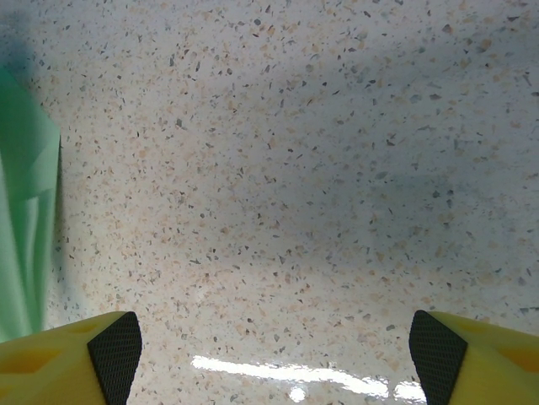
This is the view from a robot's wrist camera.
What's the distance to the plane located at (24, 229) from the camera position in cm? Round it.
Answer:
20 centimetres
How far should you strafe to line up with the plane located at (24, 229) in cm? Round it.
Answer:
15 centimetres to the left
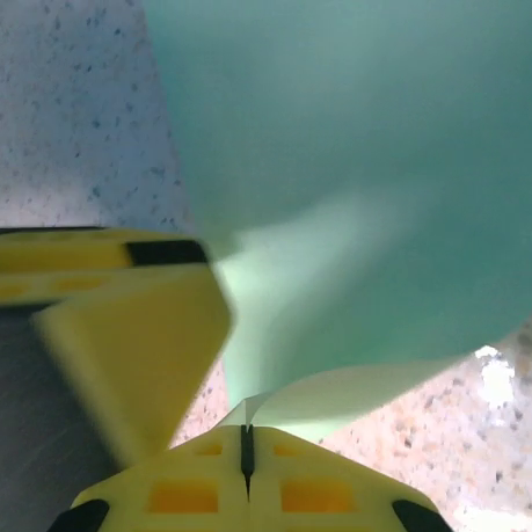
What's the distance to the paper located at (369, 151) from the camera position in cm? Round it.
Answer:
10 centimetres
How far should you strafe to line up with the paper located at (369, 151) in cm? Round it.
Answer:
3 centimetres to the right
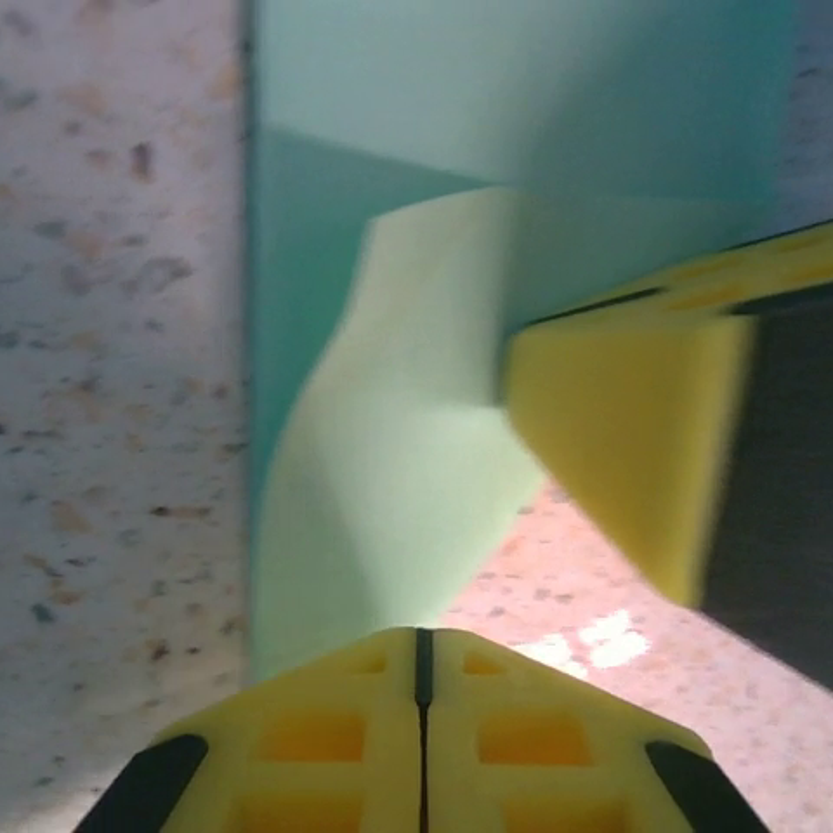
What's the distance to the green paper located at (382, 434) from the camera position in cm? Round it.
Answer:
10 centimetres
